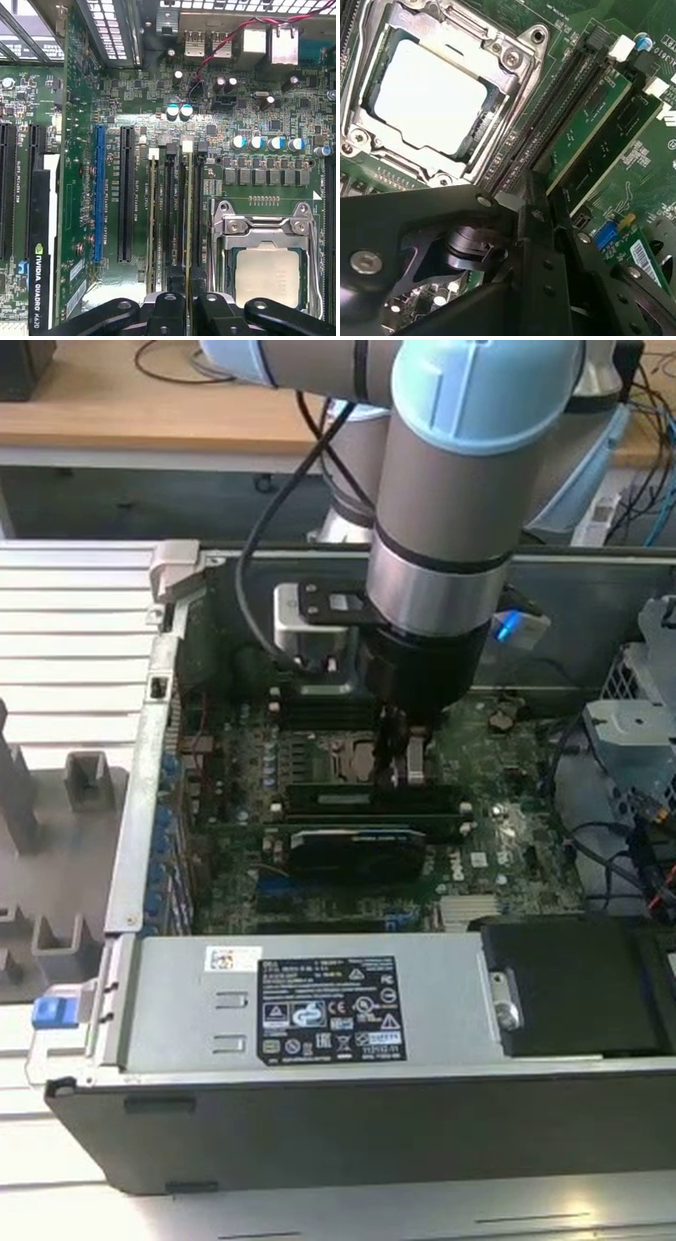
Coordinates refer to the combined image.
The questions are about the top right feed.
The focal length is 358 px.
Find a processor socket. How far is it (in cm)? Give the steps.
Position in the image: (443, 92)
Opposite edges: (352, 67), (520, 114)
Apparent size = sqrt((520 - 352)**2 + (114 - 67)**2) = 174 px
True size ~ 7.8 cm
Depth = focal length * true size / apparent size = 358 * 7.8 / 174 = 16.0 cm
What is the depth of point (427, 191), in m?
0.108
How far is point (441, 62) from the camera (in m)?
0.152
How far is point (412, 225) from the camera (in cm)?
9.1
